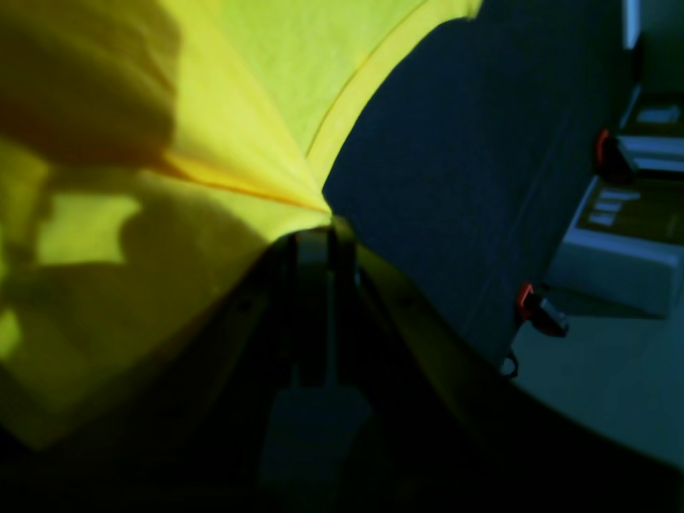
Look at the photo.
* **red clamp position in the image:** x=535, y=307
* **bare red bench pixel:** Not visible.
